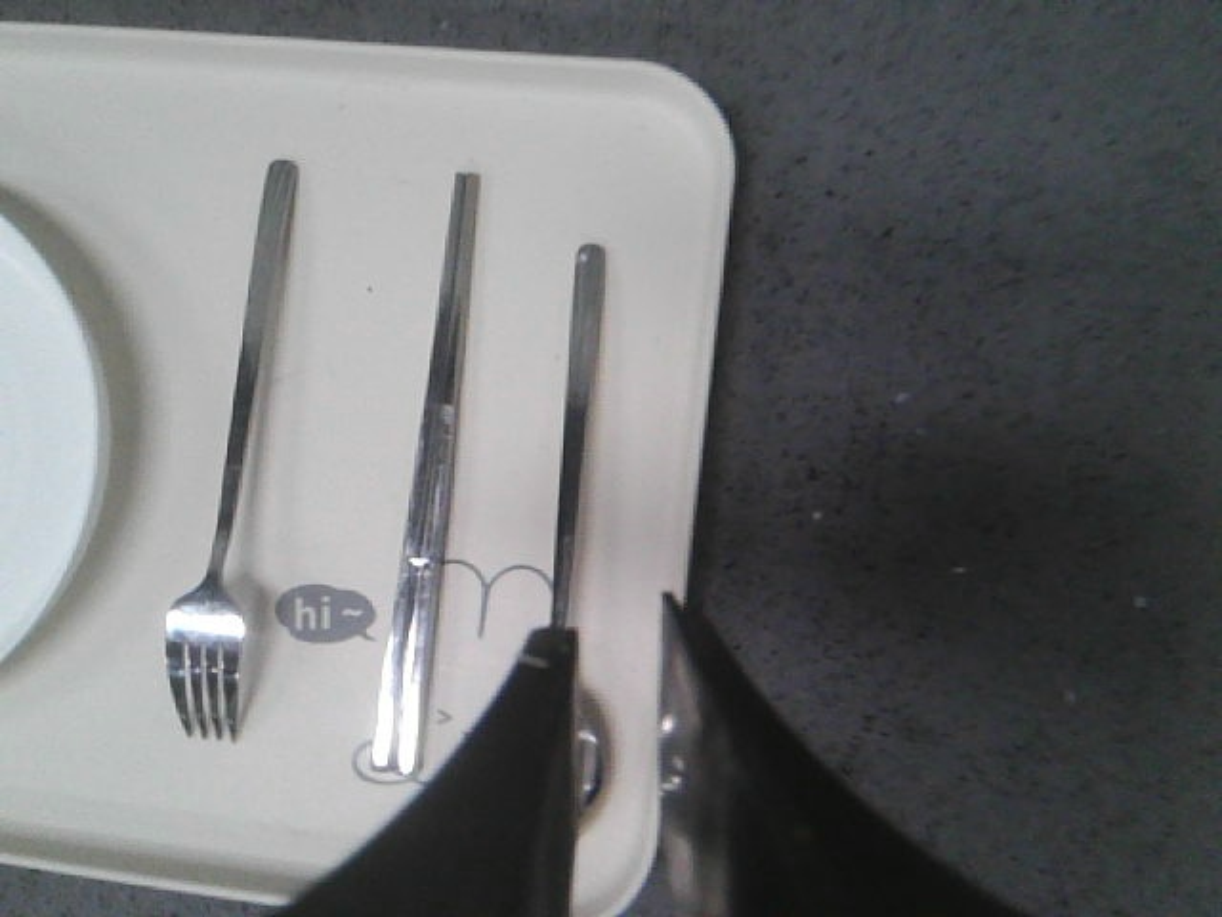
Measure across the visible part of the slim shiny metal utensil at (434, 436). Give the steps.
Physical size ≈ 19.0 cm
Endpoints: (394, 771), (466, 174)
Apparent size = √((466 − 394)² + (771 − 174)²) = 601 px
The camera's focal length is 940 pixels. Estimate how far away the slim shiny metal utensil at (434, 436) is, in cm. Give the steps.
Depth = focal length × physical size / apparent size = 940 × 19.0 / 601 = 29.7 cm
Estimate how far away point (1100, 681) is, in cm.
28.0
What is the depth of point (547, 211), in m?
0.303
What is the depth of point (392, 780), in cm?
29.2
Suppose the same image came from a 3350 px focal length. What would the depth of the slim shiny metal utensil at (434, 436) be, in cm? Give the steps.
Depth = focal length × physical size / apparent size = 3350 × 19.0 / 601 = 105.9 cm
